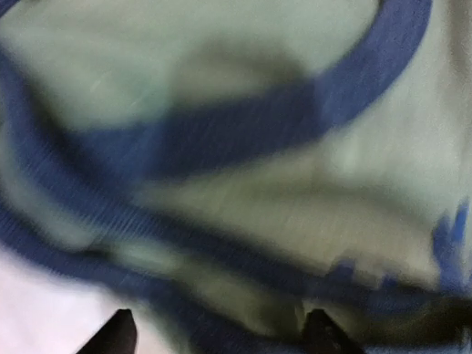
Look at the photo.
1. with the navy collar near (x=230, y=126) as reference, is the fabric near (x=221, y=349) up or down in the image
down
2. Would 1 cm of travel straight ahead put the fingertips further forward than the navy collar near (x=230, y=126)?
no
